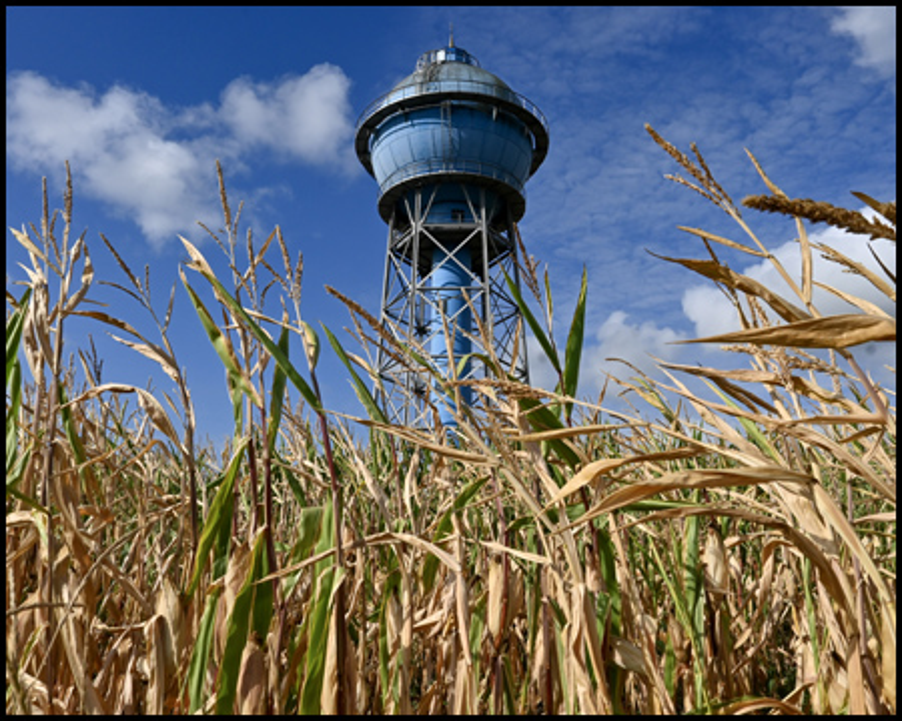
1. distance camera the dried corn leaf @ (814,333)
(Unit: m) Roughly is fine. Use a full sentence.
In camera coordinates, the dried corn leaf @ (814,333) has a depth of 1.8 meters.
2. At what distance from the camera does the green corn leaf @ (319,617) appear in m? Roughly is fine. Use a full sentence.
In camera coordinates, the green corn leaf @ (319,617) has a depth of 2.4 meters.
3. Tell me how far into the scene the spot at (49,351) sits, measured from the camera. (Unit: m) Roughly is fine. Use a full sentence.
The camera's distance to the spot at (49,351) comes out to 2.6 meters.
4. Report the point-to-point distance between the green corn leaf @ (319,617) and the dried corn leaf @ (814,333). (Unit: m) Roughly is fine. Use a full sentence.
The direct distance between the green corn leaf @ (319,617) and the dried corn leaf @ (814,333) works out to 1.2 meters.
